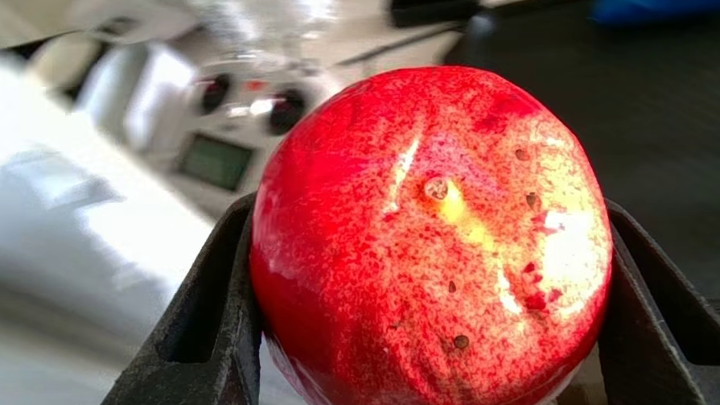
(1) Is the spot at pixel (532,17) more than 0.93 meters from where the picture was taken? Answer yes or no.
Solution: no
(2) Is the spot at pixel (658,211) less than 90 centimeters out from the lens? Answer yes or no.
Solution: yes
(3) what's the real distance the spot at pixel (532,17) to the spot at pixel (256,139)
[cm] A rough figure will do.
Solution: 28
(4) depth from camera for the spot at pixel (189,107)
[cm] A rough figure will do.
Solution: 55
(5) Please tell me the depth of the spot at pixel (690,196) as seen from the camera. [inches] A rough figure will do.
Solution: 14
